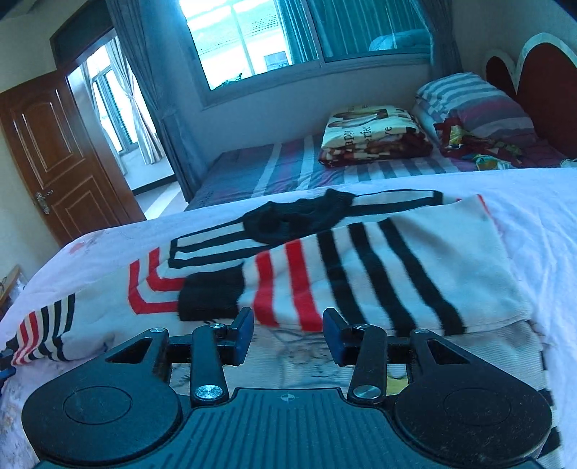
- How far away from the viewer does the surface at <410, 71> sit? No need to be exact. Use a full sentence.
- Seen from the camera, the surface at <410, 71> lies at a depth of 1330 mm.
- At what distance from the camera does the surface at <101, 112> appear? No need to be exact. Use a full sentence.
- Relative to the camera, the surface at <101, 112> sits at a depth of 2818 mm.
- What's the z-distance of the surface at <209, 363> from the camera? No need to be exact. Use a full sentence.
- The surface at <209, 363> lies at roughly 70 mm from the camera.
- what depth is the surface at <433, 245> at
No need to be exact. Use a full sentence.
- The surface at <433, 245> is at a depth of 250 mm.
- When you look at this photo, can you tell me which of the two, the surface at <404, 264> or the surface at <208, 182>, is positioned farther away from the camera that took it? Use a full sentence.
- Of the two, the surface at <404, 264> and the surface at <208, 182>, the farther is the surface at <208, 182>.
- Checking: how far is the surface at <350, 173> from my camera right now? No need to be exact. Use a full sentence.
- The camera is separated from the surface at <350, 173> by 1065 mm.
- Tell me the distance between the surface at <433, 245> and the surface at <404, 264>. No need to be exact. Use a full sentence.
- The distance separating the surface at <433, 245> and the surface at <404, 264> is roughly 40 mm.
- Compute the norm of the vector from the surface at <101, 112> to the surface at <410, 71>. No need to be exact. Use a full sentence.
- The segment joining the surface at <101, 112> and the surface at <410, 71> has a length of 3889 mm.
